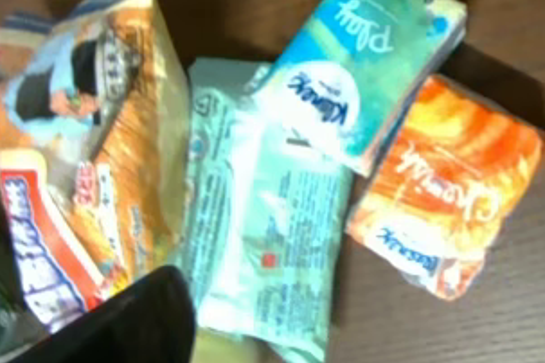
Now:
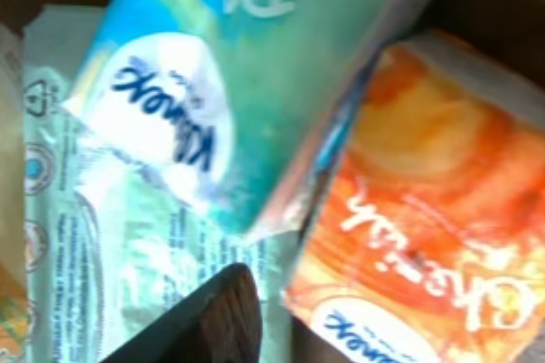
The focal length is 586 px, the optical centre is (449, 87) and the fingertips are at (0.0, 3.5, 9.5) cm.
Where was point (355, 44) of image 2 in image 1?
[419, 68]
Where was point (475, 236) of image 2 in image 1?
[471, 165]
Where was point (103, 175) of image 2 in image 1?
[245, 149]
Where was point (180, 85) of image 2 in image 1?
[323, 87]
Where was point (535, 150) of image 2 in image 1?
[501, 121]
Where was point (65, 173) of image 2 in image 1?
[217, 149]
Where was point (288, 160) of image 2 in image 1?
[383, 121]
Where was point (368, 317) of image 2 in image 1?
[405, 225]
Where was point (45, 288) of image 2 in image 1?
[192, 221]
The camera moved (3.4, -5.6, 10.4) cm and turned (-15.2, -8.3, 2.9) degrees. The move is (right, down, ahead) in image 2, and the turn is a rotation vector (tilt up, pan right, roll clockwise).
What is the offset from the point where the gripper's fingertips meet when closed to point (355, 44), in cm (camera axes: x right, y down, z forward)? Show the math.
Same point in image 1: (419, 68)
Lens distortion: small
Corrected for the turn = (419, 68) rotated by (15.2, 8.3, -2.9) degrees = (500, -94)
Parallax in x = 500 - 355 = 145 px
Pixels from centre = 500 - 449 = 51 px
Depth = (focal length · move right - pixels from centre · move ahead) / parallax = (586 · 3.4 - 51 · 10.4) / 145 = (1992.4 - 530.4) / 145 = 1462 / 145 = 10.1 cm
Right of the camera = (x - centre x) · depth / focal length = (355 - 449) · 10.1 / 586 = -1.6 cm
Down from the camera = (y - centre y) · depth / focal length = (44 - 87) · 10.1 / 586 = -0.7 cm
Offset = (right, down, depth) - fingertips = (-1.6, -0.7, 10.1) - (0.0, 3.5, 9.5) = (-1.6, -4.2, 0.6) cm
Between the fingers? no
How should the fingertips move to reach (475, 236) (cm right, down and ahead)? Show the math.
Same point in image 1: (471, 165)
Lens distortion: small
Corrected for the turn = (471, 165) rotated by (15.2, 8.3, -2.9) degrees = (558, 5)
Parallax in y = 5 - 236 = -231 px
Pixels from centre = 5 - 87 = -82 px
Depth = (focal length · move down - pixels from centre · move ahead) / parallax = (586 · (-5.6) - (-82) · 10.4) / (-231) = (-3281.6 - (-852.8)) / (-231) = -2428.8 / (-231) = 10.5 cm
Right of the camera = (x - centre x) · depth / focal length = (475 - 449) · 10.5 / 586 = 0.5 cm
Down from the camera = (y - centre y) · depth / focal length = (236 - 87) · 10.5 / 586 = 2.7 cm
Offset = (right, down, depth) - fingertips = (0.5, 2.7, 10.5) - (0.0, 3.5, 9.5) = (0.5, -0.8, 1.0) cm
Between the fingers? maybe
